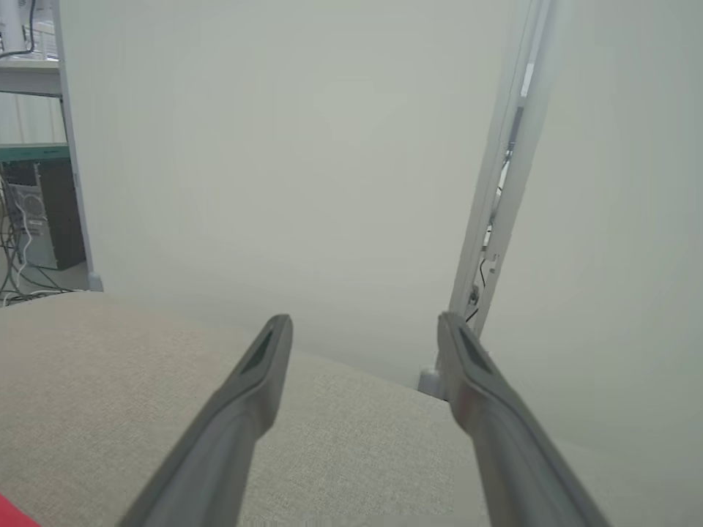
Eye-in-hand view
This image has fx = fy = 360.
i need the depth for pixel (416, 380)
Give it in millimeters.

about 731 mm

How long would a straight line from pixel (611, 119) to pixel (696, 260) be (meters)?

about 0.243 m

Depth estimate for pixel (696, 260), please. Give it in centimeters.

about 50.9 cm

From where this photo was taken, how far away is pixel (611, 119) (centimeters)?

about 51.9 cm

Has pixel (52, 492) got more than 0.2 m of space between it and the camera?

yes

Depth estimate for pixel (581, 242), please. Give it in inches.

about 22.4 in

